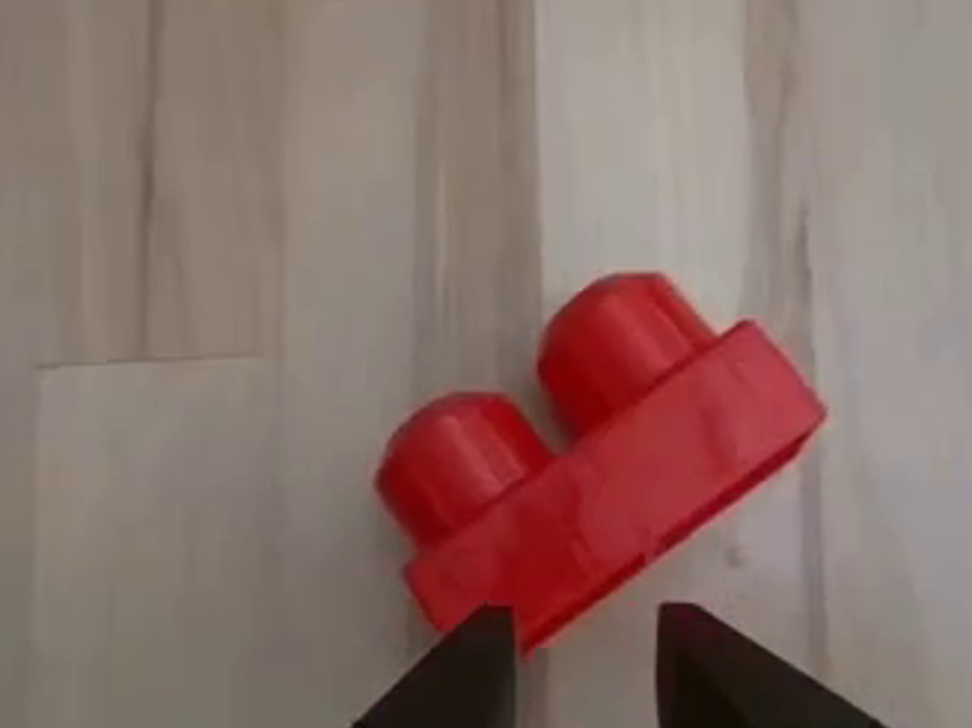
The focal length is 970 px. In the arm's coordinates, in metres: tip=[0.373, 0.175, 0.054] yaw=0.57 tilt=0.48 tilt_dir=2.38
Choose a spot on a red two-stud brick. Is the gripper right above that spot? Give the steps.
Red two-stud brick: at (601, 450)
Where the gripper would land: (596, 625)
Error right in the picture ≈ 0.002 m
Error up in the picture ≈ 0.025 m
Picture right, in the arm's axes = (cos(yaw), sin(yaw)) = (cos(0.57), sin(0.57)) = (0.842, 0.540)
Picture up, in the arm's axes = (-sin(yaw), cos(yaw)) = (-0.540, 0.842)
Move = error right · picture right + error up · picture up = 0.002 · (0.842, 0.540) + 0.025 · (-0.540, 0.842) = (-0.012, 0.022) m
Target = tip + move = (0.373, 0.175) + (-0.012, 0.022) = (0.361, 0.197) m
Distance to move = √((-0.012)² + 0.022²) = 0.025 m
Lined up (within 0.02 m)? 0.025 ≥ 0.02, so no
